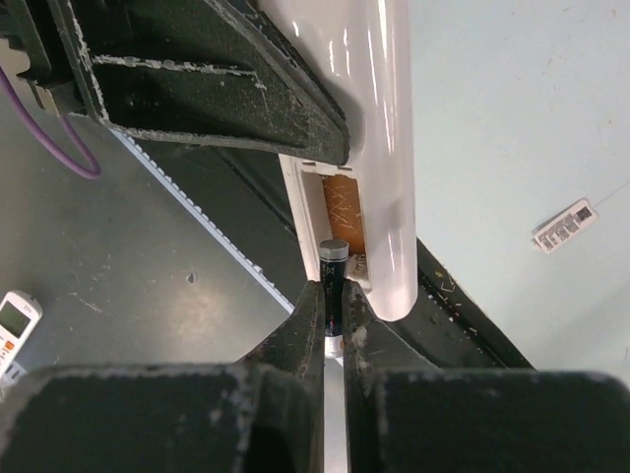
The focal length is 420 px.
(1) Which object has the greater depth, the surface at (525, 113) or the surface at (420, 283)?
Solution: The surface at (420, 283).
(2) Which object has the greater depth, the surface at (386, 26) or the surface at (57, 252)?
Solution: The surface at (57, 252).
(3) Which object has the greater depth, the surface at (9, 133) or the surface at (111, 117)?
Solution: The surface at (9, 133).
(4) For the log: distance between the surface at (293, 155) and the surface at (420, 283)?
Solution: 32.1 centimeters.
(5) Work out how far the surface at (525, 113) is from the surface at (386, 26).
Solution: 31.2 centimeters.
(6) What is the distance between the camera and the surface at (293, 155)?
Solution: 13.2 centimeters.
